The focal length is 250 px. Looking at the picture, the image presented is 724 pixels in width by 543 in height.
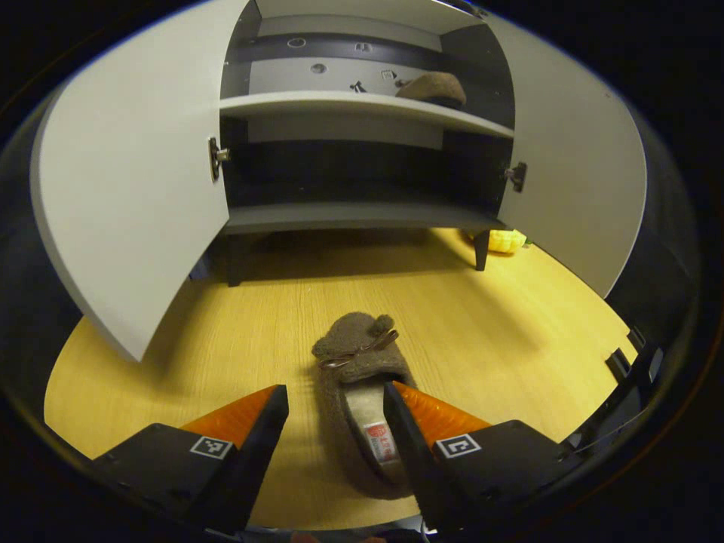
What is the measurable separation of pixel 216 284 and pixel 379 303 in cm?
28.3

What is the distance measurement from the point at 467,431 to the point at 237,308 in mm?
343

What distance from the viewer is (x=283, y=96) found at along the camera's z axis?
207mm

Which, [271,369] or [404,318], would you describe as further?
[404,318]

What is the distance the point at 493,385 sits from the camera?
24.3cm

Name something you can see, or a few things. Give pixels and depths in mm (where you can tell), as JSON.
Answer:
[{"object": "wooden floor", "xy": [501, 339], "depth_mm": 313}, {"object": "open doors", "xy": [131, 188]}, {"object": "brown fuzzy slipper", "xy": [354, 354]}, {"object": "shoe cabinet", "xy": [365, 105], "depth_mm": 267}]

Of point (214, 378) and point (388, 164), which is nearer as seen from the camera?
point (214, 378)

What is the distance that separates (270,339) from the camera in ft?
0.93

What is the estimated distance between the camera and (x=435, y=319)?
0.34m

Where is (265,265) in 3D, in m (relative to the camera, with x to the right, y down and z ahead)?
(-0.180, -0.014, 0.426)

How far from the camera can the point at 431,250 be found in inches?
20.52

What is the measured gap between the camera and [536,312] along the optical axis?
374mm

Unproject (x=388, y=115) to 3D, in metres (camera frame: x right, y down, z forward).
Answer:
(0.061, -0.333, 0.363)

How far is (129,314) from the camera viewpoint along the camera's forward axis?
0.10 m

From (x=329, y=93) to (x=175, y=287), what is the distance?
29.9 centimetres

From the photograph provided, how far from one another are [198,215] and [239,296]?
18.6cm

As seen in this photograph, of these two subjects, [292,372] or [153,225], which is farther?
[292,372]

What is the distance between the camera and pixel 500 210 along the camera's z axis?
37.3 cm
